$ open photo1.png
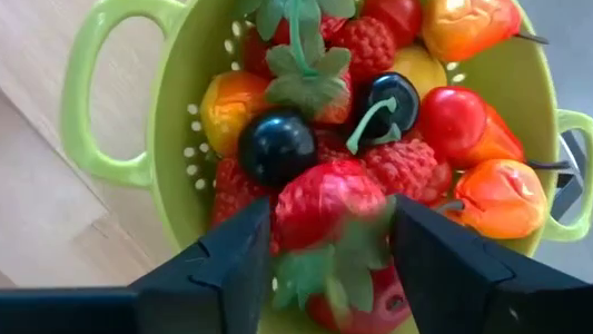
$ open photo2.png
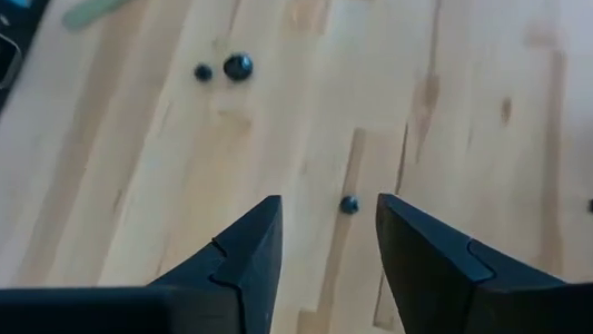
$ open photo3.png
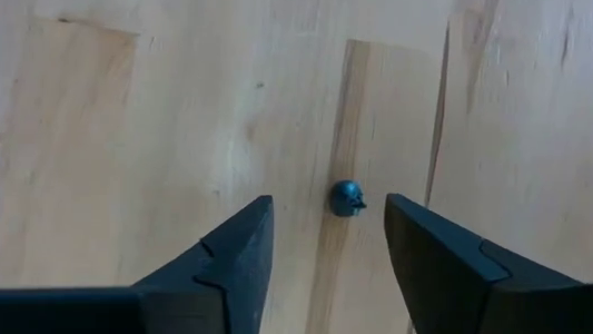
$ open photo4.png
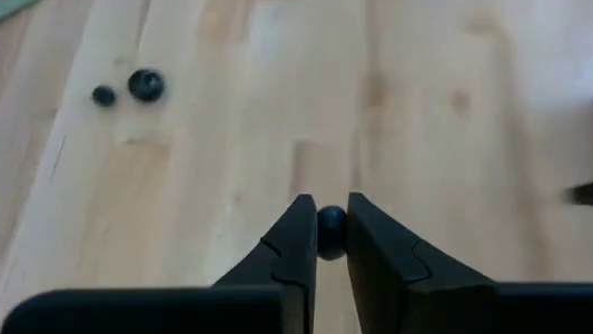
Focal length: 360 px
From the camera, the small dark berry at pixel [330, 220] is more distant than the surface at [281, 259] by 3.8 centimetres.
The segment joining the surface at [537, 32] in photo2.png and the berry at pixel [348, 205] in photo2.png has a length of 24.1 centimetres.
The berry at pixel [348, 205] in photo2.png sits 29.6 centimetres from the camera.
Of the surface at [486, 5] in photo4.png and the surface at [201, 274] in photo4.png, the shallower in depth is the surface at [201, 274] in photo4.png.
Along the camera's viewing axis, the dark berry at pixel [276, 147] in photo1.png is 10.8 centimetres out.
